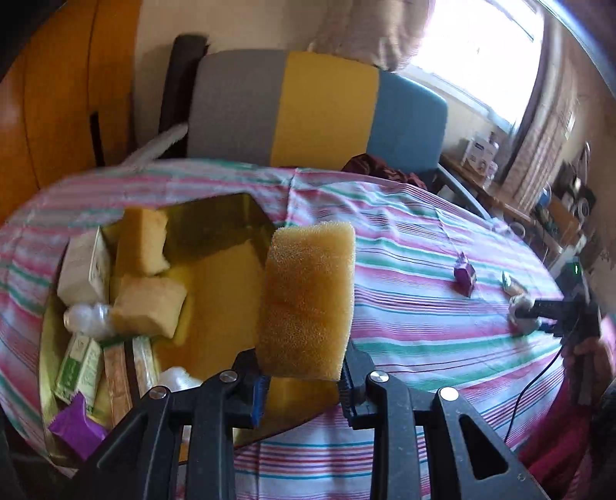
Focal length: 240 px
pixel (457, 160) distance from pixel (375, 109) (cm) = 71.6
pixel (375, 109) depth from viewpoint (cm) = 77.7
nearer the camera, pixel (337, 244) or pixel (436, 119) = pixel (337, 244)
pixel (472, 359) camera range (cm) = 23.9
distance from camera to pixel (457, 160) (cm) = 109.9
